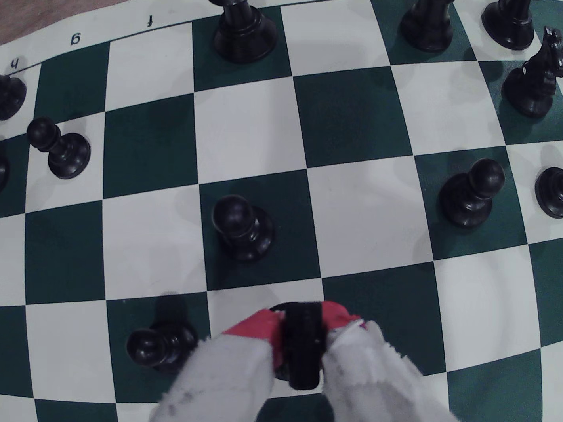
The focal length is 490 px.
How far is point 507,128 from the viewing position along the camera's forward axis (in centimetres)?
16.4

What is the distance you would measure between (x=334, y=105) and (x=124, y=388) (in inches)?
4.92

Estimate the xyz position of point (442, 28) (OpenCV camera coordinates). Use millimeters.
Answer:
(62, -70, 164)

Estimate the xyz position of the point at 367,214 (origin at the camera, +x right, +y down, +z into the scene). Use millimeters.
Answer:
(28, 1, 160)

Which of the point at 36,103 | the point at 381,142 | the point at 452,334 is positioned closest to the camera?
the point at 452,334

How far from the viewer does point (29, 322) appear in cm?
16.1

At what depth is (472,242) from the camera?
0.506 feet

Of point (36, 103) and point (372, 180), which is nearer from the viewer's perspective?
point (372, 180)

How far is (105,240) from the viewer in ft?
0.547

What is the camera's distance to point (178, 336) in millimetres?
149

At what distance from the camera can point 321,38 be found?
0.181 metres

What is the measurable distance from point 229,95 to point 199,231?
0.052 metres

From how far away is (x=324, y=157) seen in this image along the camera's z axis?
16.7cm

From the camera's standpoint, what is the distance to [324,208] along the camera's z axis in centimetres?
16.3

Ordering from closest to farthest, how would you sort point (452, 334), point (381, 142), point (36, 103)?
1. point (452, 334)
2. point (381, 142)
3. point (36, 103)

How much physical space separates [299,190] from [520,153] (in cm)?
8.5

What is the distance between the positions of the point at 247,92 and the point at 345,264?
0.239 ft

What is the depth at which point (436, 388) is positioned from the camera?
0.467 ft

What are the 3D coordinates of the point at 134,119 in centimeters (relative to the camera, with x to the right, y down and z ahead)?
(-5.7, -3.6, 17.9)

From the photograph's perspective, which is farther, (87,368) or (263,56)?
(263,56)

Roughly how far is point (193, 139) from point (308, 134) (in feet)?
0.137

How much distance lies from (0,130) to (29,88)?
0.077 ft

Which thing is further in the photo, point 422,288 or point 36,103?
point 36,103
